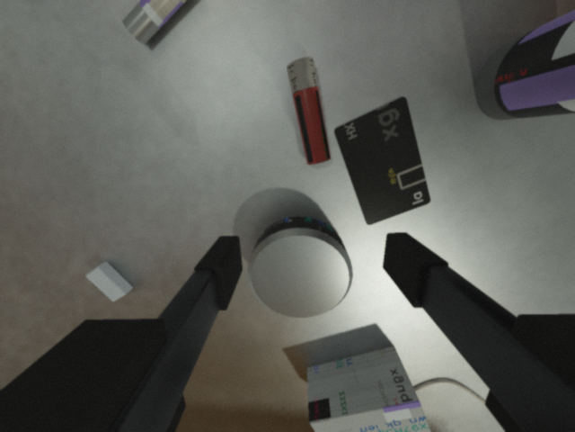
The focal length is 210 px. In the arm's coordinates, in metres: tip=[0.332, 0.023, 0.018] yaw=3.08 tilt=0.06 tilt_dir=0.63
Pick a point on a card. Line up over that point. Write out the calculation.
Card: at (384, 161)
Going straight down, the gripper lands at: (307, 208)
Offset right in the picture: about 0.060 m
Offset up in the picture: about 0.038 m
Picture right, in the arm's axes = (cos(yaw), sin(yaw)) = (cos(3.08), sin(3.08)) = (-0.998, 0.062)
Picture up, in the arm's axes = (-sin(yaw), cos(yaw)) = (-0.062, -0.998)
Move = offset right * picture right + offset up * picture up = 0.060 * (-0.998, 0.062) + 0.038 * (-0.062, -0.998) = (-0.062, -0.034) m
Target = tip + move = (0.332, 0.023) + (-0.062, -0.034) = (0.270, -0.011) m
Distance to move = sqrt((-0.062)^2 + (-0.034)^2) = 0.071 m
Already lined up (within 0.02 m)? 0.071 >= 0.02, so no
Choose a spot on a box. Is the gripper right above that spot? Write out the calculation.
Box: at (364, 395)
Going straight down, the gripper lands at: (307, 208)
Offset right in the picture: about 0.055 m
Offset up in the picture: about -0.175 m
Picture right, in the arm's axes = (cos(yaw), sin(yaw)) = (cos(3.08), sin(3.08)) = (-0.998, 0.062)
Picture up, in the arm's axes = (-sin(yaw), cos(yaw)) = (-0.062, -0.998)
Move = offset right * picture right + offset up * picture up = 0.055 * (-0.998, 0.062) + (-0.175) * (-0.062, -0.998) = (-0.044, 0.178) m
Target = tip + move = (0.332, 0.023) + (-0.044, 0.178) = (0.288, 0.201) m
Distance to move = sqrt((-0.044)^2 + 0.178^2) = 0.183 m
Lined up (within 0.02 m)? 0.183 >= 0.02, so no
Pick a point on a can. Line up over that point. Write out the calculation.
Can: at (300, 267)
Going straight down, the gripper lands at: (307, 208)
Offset right in the picture: about -0.006 m
Offset up in the picture: about -0.036 m
Picture right, in the arm's axes = (cos(yaw), sin(yaw)) = (cos(3.08), sin(3.08)) = (-0.998, 0.062)
Picture up, in the arm's axes = (-sin(yaw), cos(yaw)) = (-0.062, -0.998)
Move = offset right * picture right + offset up * picture up = -0.006 * (-0.998, 0.062) + (-0.036) * (-0.062, -0.998) = (0.008, 0.036) m
Target = tip + move = (0.332, 0.023) + (0.008, 0.036) = (0.340, 0.059) m
Distance to move = sqrt(0.008^2 + 0.036^2) = 0.037 m
Already lined up (within 0.02 m)? 0.037 >= 0.02, so no
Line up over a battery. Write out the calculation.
Battery: at (309, 110)
Going straight down, the gripper lands at: (307, 208)
Offset right in the picture: about 0.000 m
Offset up in the picture: about 0.074 m
Picture right, in the arm's axes = (cos(yaw), sin(yaw)) = (cos(3.08), sin(3.08)) = (-0.998, 0.062)
Picture up, in the arm's axes = (-sin(yaw), cos(yaw)) = (-0.062, -0.998)
Move = offset right * picture right + offset up * picture up = 0.000 * (-0.998, 0.062) + 0.074 * (-0.062, -0.998) = (-0.005, -0.074) m
Target = tip + move = (0.332, 0.023) + (-0.005, -0.074) = (0.327, -0.051) m
Distance to move = sqrt((-0.005)^2 + (-0.074)^2) = 0.074 m
Already lined up (within 0.02 m)? 0.074 >= 0.02, so no
